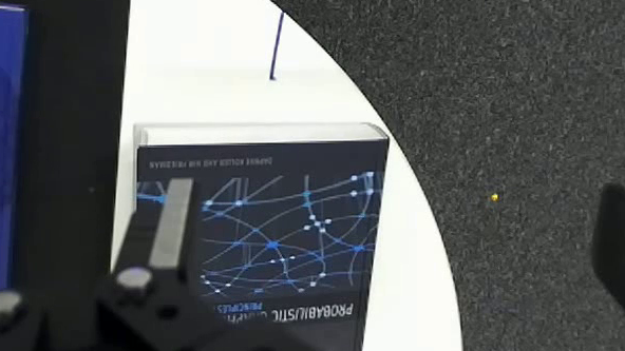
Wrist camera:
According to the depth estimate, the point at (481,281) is 1.75 meters from the camera.
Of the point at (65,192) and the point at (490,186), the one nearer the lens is the point at (65,192).
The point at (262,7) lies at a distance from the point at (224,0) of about 0.03 meters.
